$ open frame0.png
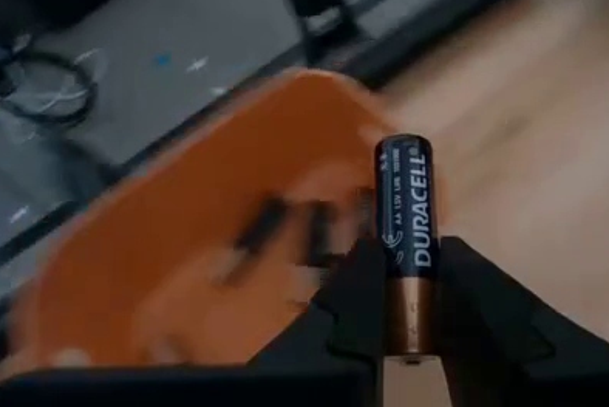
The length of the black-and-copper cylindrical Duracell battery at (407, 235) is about 47mm.
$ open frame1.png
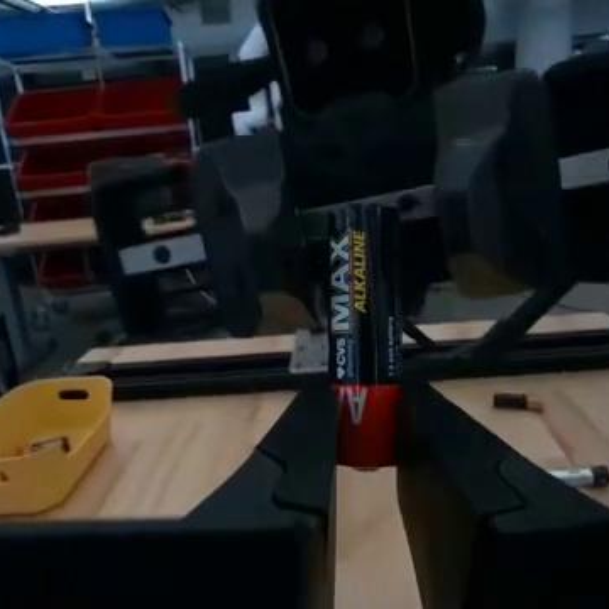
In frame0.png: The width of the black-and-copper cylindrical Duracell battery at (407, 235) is 10mm.
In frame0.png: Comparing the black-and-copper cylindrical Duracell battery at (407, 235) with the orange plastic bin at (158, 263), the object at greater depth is the orange plastic bin.
